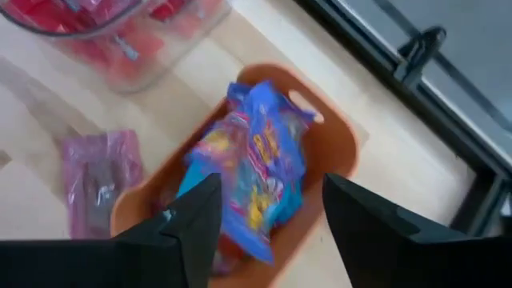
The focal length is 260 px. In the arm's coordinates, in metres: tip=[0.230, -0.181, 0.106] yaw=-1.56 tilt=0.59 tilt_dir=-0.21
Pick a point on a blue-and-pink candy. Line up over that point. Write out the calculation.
Blue-and-pink candy: at (256, 167)
Going straight down, the gripper lands at: (259, 191)
Error right in the image ≈ -0.001 m
Error up in the image ≈ 0.015 m
Image right, in the arm's axes = (cos(yaw), sin(yaw)) = (cos(-1.56), sin(-1.56)) = (0.011, -1.000)
Image up, in the arm's axes = (-sin(yaw), cos(yaw)) = (1.000, 0.011)
Move = error right · image right + error up · image up = -0.001 · (0.011, -1.000) + 0.015 · (1.000, 0.011) = (0.015, 0.001) m
New position = tip + move = (0.230, -0.181) + (0.015, 0.001) = (0.245, -0.180) m
Length of the move = √(0.015² + 0.001²) = 0.015 m
Lined up before moving (within 0.02 m)? 0.015 < 0.02, so yes
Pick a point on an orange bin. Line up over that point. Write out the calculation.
Orange bin: at (336, 120)
Going straight down, the gripper lands at: (259, 191)
Error right in the image ≈ 0.058 m
Error up in the image ≈ 0.050 m
Image right, in the arm's axes = (cos(yaw), sin(yaw)) = (cos(-1.56), sin(-1.56)) = (0.011, -1.000)
Image up, in the arm's axes = (-sin(yaw), cos(yaw)) = (1.000, 0.011)
Move = error right · image right + error up · image up = 0.058 · (0.011, -1.000) + 0.050 · (1.000, 0.011) = (0.051, -0.057) m
New position = tip + move = (0.230, -0.181) + (0.051, -0.057) = (0.281, -0.238) m
Length of the move = √(0.051² + (-0.057)²) = 0.076 m
Lined up before moving (within 0.02 m)? 0.076 ≥ 0.02, so no
